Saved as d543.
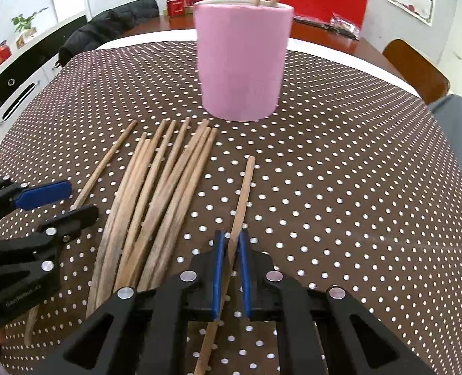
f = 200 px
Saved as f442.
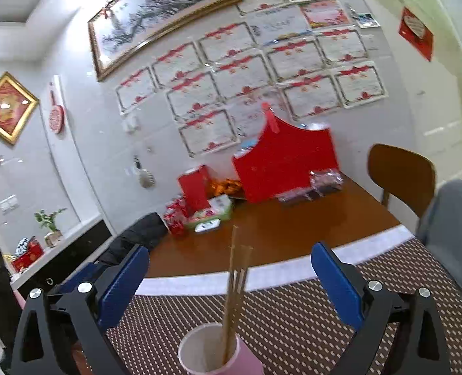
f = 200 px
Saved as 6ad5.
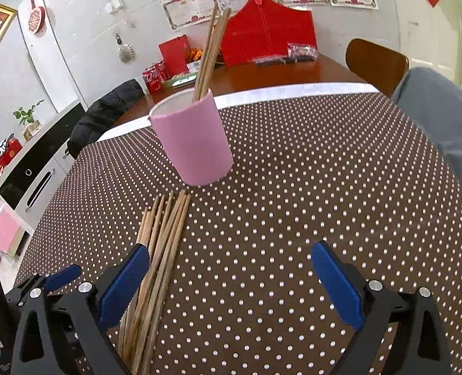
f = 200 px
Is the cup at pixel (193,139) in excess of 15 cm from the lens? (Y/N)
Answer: Y
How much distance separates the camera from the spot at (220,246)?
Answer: 20.5 cm
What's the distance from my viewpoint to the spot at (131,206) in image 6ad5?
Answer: 28.2 cm
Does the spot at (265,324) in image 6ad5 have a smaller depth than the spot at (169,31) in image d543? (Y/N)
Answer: Y
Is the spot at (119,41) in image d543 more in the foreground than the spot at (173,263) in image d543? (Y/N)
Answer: N
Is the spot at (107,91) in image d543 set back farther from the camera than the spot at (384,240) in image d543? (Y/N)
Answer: Y
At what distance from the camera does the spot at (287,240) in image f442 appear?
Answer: 52.2 cm
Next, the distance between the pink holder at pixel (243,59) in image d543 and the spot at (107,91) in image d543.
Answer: 21.3 cm
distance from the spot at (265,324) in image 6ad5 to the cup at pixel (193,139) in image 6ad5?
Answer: 20.1 cm
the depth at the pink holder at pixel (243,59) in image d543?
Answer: 13.2 cm
